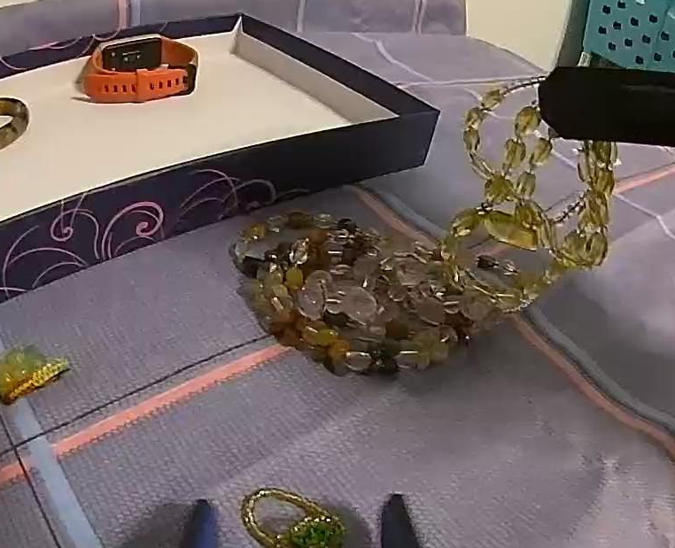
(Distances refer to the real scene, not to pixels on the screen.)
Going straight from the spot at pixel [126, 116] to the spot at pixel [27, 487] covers 21.3 centimeters.
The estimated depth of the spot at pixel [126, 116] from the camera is 27.0 centimeters.
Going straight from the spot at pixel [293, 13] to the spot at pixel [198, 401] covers 43.3 centimeters.
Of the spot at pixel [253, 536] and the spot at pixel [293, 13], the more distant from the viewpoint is the spot at pixel [293, 13].
